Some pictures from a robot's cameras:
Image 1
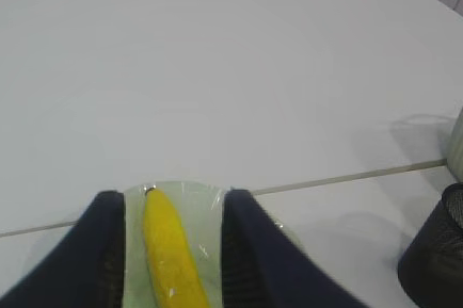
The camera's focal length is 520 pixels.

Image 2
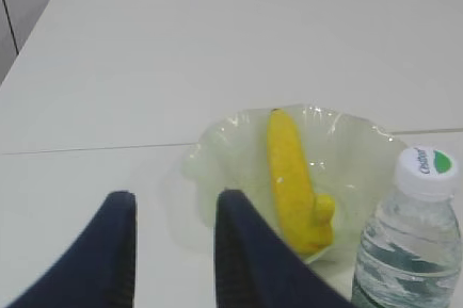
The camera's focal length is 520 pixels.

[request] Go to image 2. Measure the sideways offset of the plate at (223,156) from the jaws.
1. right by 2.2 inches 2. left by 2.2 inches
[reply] 1. right by 2.2 inches
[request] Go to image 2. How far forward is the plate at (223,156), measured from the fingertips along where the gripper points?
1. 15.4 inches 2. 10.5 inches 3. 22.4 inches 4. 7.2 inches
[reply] 1. 15.4 inches
